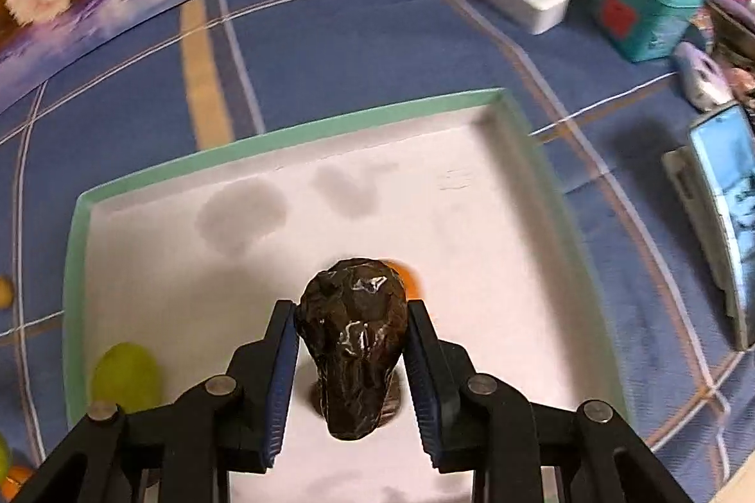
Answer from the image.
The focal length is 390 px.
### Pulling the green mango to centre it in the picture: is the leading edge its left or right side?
Right.

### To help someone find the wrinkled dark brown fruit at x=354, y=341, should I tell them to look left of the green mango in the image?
No.

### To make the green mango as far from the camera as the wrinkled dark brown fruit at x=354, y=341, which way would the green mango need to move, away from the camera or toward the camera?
Toward the camera.

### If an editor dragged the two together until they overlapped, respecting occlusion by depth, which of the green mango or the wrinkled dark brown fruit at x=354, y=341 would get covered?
The green mango.

